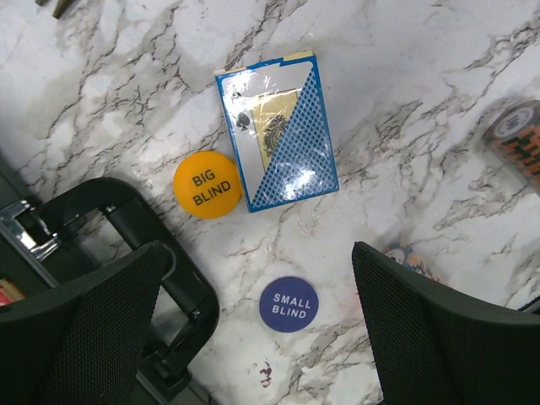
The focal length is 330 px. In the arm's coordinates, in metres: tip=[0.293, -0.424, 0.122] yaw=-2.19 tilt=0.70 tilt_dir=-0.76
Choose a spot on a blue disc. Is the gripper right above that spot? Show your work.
Blue disc: pixel (289, 299)
Where the gripper would land: (250, 214)
Error right in the image ~ 0.031 m
Error up in the image ~ -0.075 m
Image right, in the arm's axes = (cos(yaw), sin(yaw)) = (cos(-2.19), sin(-2.19)) = (-0.580, -0.814)
Image up, in the arm's axes = (-sin(yaw), cos(yaw)) = (0.814, -0.580)
Move = error right * image right + error up * image up = 0.031 * (-0.580, -0.814) + (-0.075) * (0.814, -0.580) = (-0.079, 0.018) m
Goal = tip + move = (0.293, -0.424) + (-0.079, 0.018) = (0.214, -0.406) m
Length of the move = sqrt((-0.079)**2 + 0.018**2) = 0.081 m
Lined up (within 0.02 m)? 0.081 >= 0.02, so no
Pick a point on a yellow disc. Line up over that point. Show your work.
Yellow disc: pixel (207, 181)
Where the gripper would land: (250, 214)
Error right in the image ~ -0.029 m
Error up in the image ~ 0.021 m
Image right, in the arm's axes = (cos(yaw), sin(yaw)) = (cos(-2.19), sin(-2.19)) = (-0.580, -0.814)
Image up, in the arm's axes = (-sin(yaw), cos(yaw)) = (0.814, -0.580)
Move = error right * image right + error up * image up = -0.029 * (-0.580, -0.814) + 0.021 * (0.814, -0.580) = (0.034, 0.011) m
Goal = tip + move = (0.293, -0.424) + (0.034, 0.011) = (0.327, -0.413) m
Length of the move = sqrt(0.034**2 + 0.011**2) = 0.036 m
Lined up before the move (within 0.02 m)? 0.036 >= 0.02, so no
